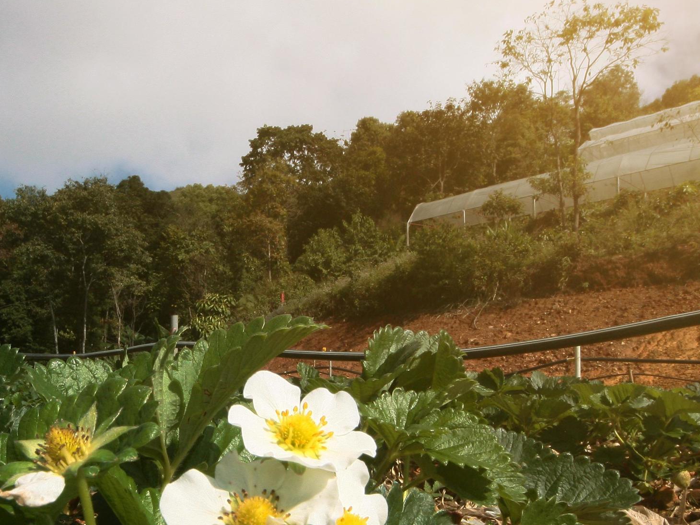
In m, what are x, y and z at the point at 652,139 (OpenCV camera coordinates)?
(10.34, -4.14, 25.95)

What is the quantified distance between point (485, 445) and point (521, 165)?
31.7 m

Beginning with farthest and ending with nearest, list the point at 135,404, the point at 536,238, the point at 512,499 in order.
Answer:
the point at 536,238 > the point at 512,499 > the point at 135,404

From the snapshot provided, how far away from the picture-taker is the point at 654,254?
17081mm

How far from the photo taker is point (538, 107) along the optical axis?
24328 mm

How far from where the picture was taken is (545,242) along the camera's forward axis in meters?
18.8

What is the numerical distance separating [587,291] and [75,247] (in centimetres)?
2138

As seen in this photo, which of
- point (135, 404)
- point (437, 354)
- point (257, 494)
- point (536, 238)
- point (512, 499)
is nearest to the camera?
point (257, 494)

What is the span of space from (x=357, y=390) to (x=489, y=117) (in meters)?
33.4

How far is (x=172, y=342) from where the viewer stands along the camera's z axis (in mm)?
770

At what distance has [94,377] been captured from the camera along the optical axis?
3.42 ft

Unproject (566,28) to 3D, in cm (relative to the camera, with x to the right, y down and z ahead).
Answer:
(581, -643, 2057)

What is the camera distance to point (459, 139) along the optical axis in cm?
3441

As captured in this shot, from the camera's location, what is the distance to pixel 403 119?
3622 centimetres

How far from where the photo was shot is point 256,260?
29.1 meters

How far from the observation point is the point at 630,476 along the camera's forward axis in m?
1.95

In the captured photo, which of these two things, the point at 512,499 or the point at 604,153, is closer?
the point at 512,499

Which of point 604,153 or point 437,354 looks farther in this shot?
point 604,153

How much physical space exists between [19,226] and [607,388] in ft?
122

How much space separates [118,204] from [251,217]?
713cm

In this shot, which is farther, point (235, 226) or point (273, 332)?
point (235, 226)

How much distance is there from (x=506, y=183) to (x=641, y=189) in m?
5.97

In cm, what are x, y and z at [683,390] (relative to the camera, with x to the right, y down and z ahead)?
(115, 47, 249)
